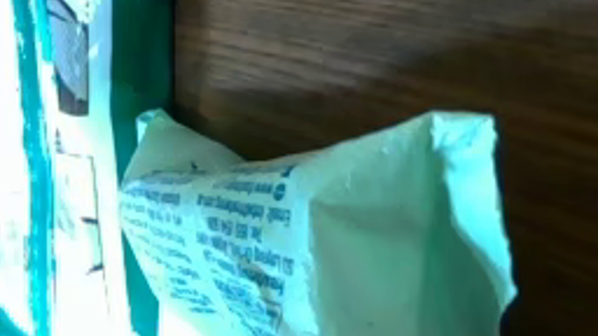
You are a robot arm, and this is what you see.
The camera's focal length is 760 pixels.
### How far do you reckon point [204, 108] is from point [461, 22] in cm? Format: JSON
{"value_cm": 7.5}

### Pick the nearer of point [402, 236] and point [131, 108]. Format: JSON
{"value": "point [402, 236]"}

### how far away is point [204, 108] from the camera in this shot
Give it in cm. Format: JSON
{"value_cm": 16.4}

### Range to point [461, 22] in cm? Format: JSON
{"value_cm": 10.1}

### For this image, determine the depth of point [232, 26]. Give it in cm. Format: JSON
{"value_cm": 14.9}

### What is the distance between the camera and point [82, 281] in cm? Format: JSON
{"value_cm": 19.9}

### Tell me the distance between the camera and point [447, 183]. Give it in cm. Format: JSON
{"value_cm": 7.5}

